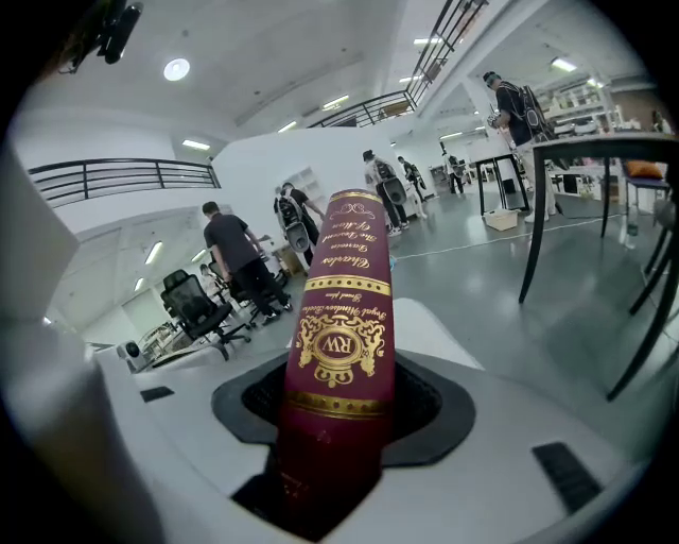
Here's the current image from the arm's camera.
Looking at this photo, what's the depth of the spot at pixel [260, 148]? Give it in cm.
281.0 centimeters
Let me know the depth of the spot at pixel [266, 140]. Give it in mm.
2743 millimeters
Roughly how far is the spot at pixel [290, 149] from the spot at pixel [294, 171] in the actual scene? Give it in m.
0.511 meters
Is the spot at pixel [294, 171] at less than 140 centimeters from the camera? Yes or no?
No
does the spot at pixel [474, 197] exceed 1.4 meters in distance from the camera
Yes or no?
Yes
